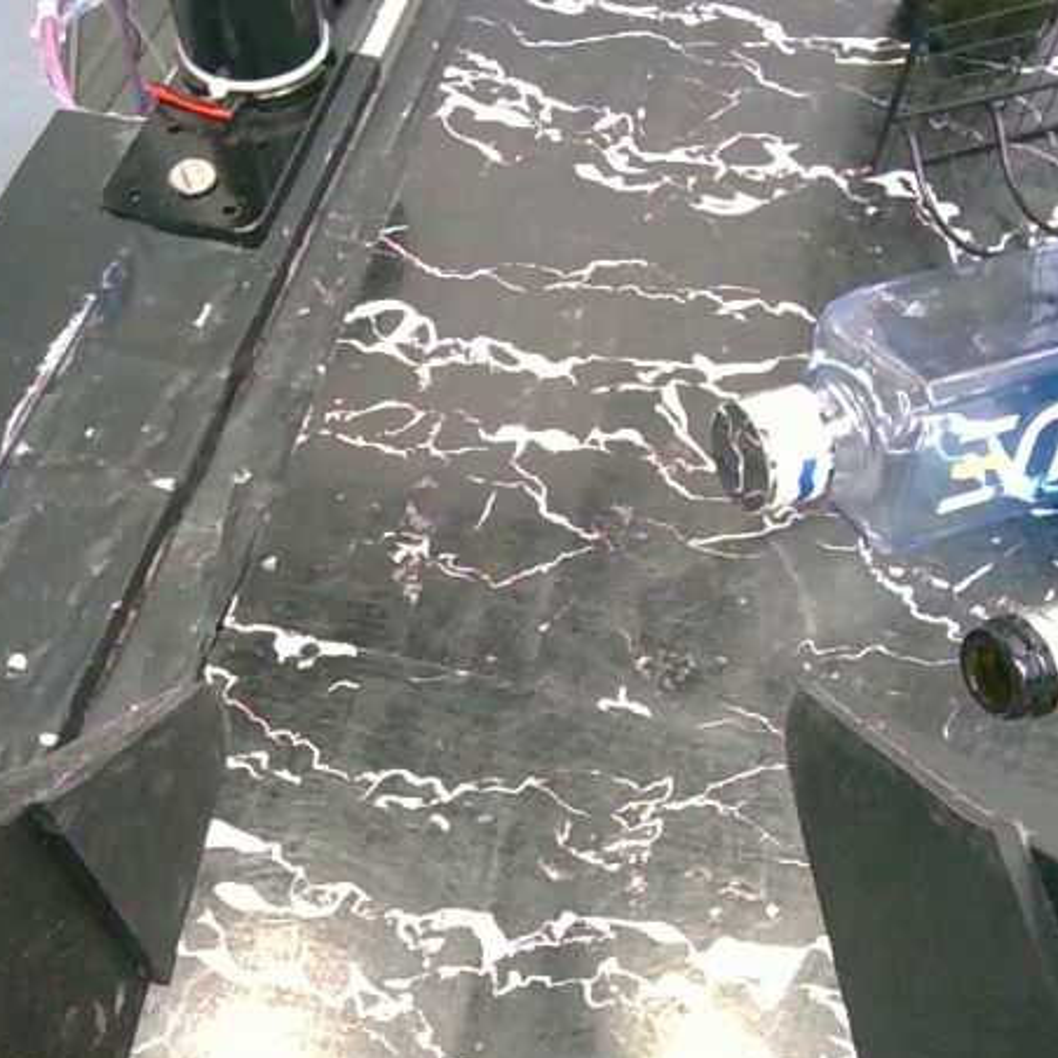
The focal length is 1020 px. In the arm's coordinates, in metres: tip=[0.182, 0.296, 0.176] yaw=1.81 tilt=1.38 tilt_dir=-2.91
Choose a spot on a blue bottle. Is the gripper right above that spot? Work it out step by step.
Blue bottle: pixel (1038, 374)
Where the gripper would land: (486, 913)
Offset right in the image ≈ 0.147 m
Offset up in the image ≈ 0.121 m
Image right, in the arm's axes = (cos(yaw), sin(yaw)) = (cos(1.81), sin(1.81)) = (-0.237, 0.972)
Image up, in the arm's axes = (-sin(yaw), cos(yaw)) = (-0.972, -0.237)
Move = offset right × image right + offset up × image up = 0.147 × (-0.237, 0.972) + 0.121 × (-0.972, -0.237) = (-0.152, 0.114) m
New position = tip + move = (0.182, 0.296) + (-0.152, 0.114) = (0.030, 0.410) m
Length of the move = √((-0.152)² + 0.114²) = 0.190 m
Lined up (within 0.02 m)? 0.190 ≥ 0.02, so no
